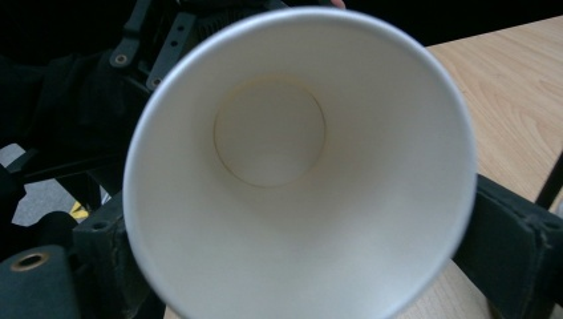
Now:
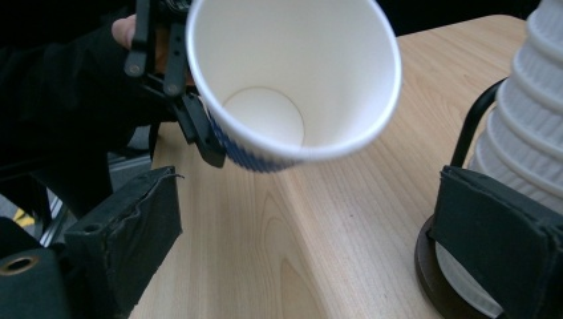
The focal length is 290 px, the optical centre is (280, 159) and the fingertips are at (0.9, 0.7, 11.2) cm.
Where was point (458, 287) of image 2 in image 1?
out of view
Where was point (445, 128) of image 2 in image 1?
[518, 140]
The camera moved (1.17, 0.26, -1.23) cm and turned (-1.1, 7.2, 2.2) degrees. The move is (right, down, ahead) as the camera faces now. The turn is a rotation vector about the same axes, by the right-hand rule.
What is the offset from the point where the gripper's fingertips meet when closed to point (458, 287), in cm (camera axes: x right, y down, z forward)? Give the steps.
Same point in image 1: out of view, so can't triangulate
Depth: about 17.4 cm
Right of the camera: about 10.8 cm
Down from the camera: about 7.8 cm
From the fingertips = (right, down, depth) - fingertips = (10.8, 7.8, 17.4) - (0.9, 0.7, 11.2) = (9.9, 7.1, 6.2) cm
Is that point where the fingertips would close? no
